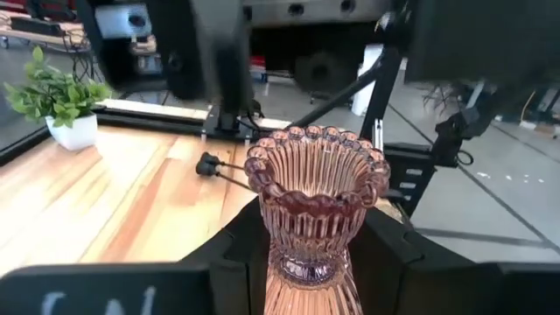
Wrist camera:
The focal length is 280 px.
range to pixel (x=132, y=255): 37.7 centimetres.
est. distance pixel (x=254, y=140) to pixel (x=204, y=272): 69.8 centimetres.
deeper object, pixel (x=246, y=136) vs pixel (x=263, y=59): Pixel (x=246, y=136).
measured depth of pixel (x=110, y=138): 63.7 centimetres.
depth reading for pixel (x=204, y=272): 3.6 centimetres.
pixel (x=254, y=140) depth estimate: 72.8 centimetres.
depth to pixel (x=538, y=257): 188.1 centimetres.
